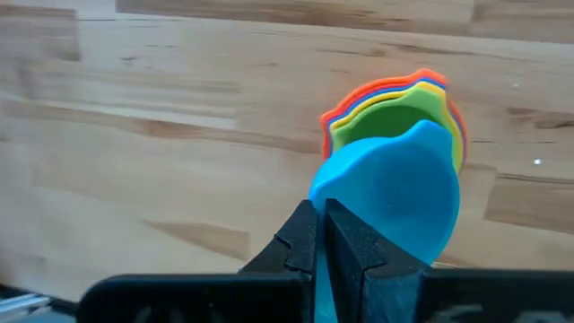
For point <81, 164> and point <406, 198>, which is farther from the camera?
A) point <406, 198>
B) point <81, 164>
B

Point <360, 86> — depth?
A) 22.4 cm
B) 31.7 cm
A

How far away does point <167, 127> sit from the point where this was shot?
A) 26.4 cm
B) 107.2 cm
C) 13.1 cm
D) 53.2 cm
A

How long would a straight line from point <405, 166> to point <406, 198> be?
1.5 cm.

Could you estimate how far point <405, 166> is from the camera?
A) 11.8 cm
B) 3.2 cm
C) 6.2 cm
A

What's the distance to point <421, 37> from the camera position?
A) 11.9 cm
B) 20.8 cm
B

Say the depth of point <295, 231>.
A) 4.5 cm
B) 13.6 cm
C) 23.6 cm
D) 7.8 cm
D

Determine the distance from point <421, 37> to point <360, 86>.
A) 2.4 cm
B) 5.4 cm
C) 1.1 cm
B

